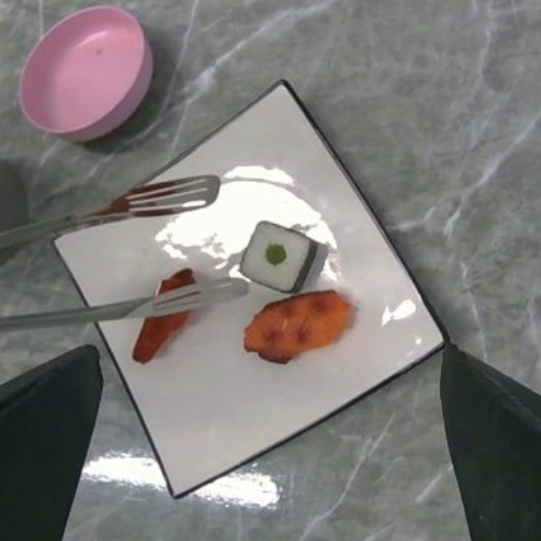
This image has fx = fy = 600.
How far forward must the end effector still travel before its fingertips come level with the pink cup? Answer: About 356 mm along the axis.
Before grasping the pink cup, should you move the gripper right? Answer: No
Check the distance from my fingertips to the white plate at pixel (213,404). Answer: Estimated at 274 mm.
